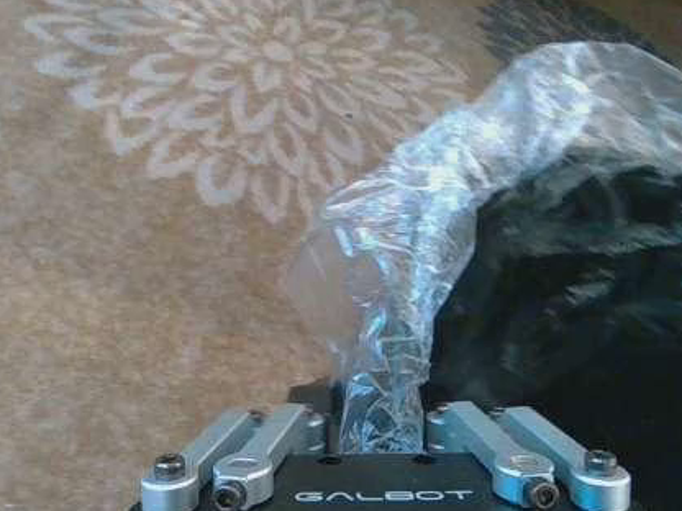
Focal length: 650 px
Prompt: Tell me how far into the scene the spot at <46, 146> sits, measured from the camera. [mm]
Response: The depth is 489 mm.

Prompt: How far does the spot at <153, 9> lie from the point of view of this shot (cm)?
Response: About 62.9 cm from the camera.

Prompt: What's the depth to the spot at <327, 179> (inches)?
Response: That's 22.7 in.

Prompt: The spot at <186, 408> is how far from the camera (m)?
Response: Looks like 0.410 m.

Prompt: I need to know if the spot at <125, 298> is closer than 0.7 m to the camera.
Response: Yes

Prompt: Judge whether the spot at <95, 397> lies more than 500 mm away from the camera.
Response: No

